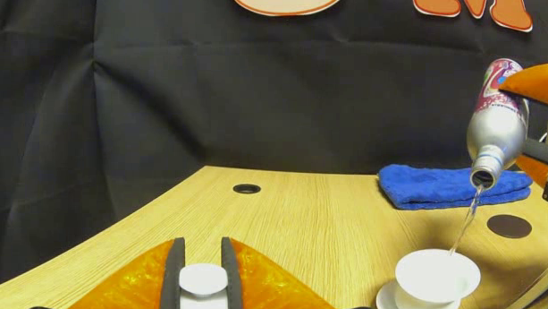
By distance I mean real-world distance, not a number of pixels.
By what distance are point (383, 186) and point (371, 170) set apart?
0.106m

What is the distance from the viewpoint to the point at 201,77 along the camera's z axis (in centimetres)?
60.5

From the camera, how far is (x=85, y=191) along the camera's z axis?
0.583 metres

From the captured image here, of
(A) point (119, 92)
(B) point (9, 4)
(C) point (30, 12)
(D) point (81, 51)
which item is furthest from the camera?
(A) point (119, 92)

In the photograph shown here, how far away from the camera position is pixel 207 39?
0.574 metres

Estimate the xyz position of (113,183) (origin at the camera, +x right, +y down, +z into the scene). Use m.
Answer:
(-0.427, 0.099, 0.687)

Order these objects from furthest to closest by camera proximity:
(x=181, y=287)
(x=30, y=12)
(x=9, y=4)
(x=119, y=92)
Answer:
1. (x=119, y=92)
2. (x=30, y=12)
3. (x=9, y=4)
4. (x=181, y=287)

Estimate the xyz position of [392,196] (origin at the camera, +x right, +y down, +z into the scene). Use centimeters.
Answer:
(21.7, 8.8, 48.1)

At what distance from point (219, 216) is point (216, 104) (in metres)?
0.313

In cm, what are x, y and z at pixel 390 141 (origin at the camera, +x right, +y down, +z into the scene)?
(26.2, -2.4, 60.4)

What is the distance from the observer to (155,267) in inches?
4.22

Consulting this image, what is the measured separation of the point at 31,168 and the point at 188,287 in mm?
537

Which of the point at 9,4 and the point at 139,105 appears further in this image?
the point at 139,105

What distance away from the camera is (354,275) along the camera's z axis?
0.930 feet

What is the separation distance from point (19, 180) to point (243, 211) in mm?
430

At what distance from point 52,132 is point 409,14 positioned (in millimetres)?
810

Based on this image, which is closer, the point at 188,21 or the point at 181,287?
the point at 181,287

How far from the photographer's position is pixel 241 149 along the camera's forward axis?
660 mm

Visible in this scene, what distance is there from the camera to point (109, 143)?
643mm

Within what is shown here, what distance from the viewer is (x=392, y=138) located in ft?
1.968

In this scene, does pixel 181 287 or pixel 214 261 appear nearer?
pixel 181 287

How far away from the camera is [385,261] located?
1.009 feet
